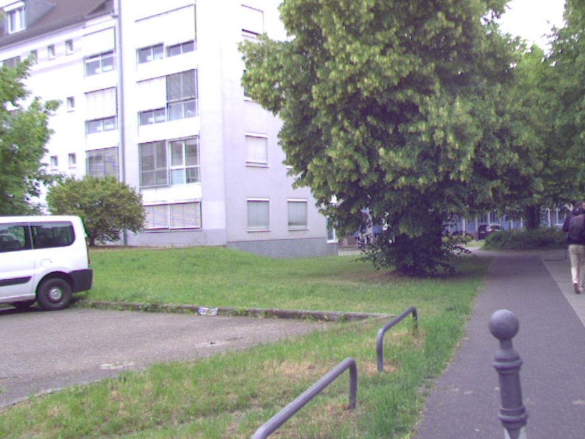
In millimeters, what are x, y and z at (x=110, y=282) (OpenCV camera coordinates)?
(-4958, 1690, 19009)

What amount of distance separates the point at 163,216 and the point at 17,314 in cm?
1822

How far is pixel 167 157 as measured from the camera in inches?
1300

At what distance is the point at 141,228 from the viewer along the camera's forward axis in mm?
30516

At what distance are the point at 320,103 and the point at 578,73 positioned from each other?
6217mm

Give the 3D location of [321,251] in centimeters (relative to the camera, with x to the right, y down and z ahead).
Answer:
(164, 167, 3472)

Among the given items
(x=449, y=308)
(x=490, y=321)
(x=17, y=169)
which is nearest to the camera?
(x=490, y=321)

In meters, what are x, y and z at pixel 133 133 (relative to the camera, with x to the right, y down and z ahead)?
(-7.94, -4.28, 34.65)

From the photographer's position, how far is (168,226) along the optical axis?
108 ft

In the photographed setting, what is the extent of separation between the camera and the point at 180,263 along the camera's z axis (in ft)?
79.2

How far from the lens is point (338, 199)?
1588 centimetres

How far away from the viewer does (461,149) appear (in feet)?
45.0

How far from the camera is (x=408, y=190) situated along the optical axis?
14.4m

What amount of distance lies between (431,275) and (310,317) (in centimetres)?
811

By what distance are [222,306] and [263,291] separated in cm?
324

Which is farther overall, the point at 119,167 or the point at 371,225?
the point at 119,167

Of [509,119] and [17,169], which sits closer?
[509,119]

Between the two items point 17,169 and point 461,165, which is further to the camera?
point 17,169

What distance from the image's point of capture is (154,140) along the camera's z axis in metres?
33.4

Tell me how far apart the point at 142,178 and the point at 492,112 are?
22799 mm

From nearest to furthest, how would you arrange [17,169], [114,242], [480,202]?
[480,202], [17,169], [114,242]

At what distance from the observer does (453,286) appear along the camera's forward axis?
14.7m

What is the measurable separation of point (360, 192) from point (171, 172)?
19.1m
